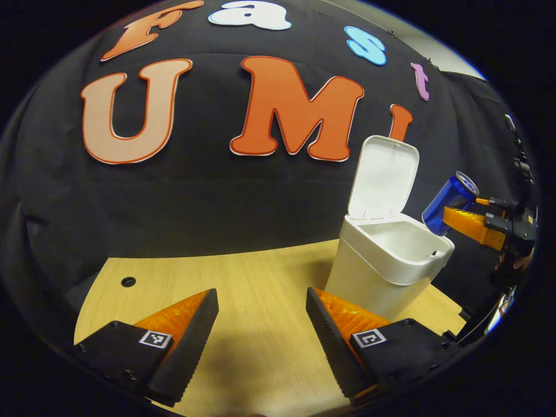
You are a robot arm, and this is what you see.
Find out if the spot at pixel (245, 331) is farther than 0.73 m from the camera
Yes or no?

No.

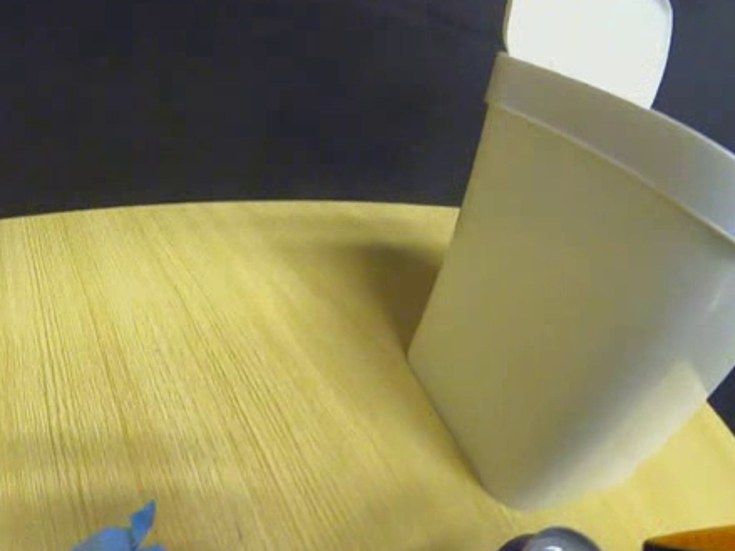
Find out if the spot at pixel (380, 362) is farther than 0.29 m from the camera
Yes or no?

Yes.

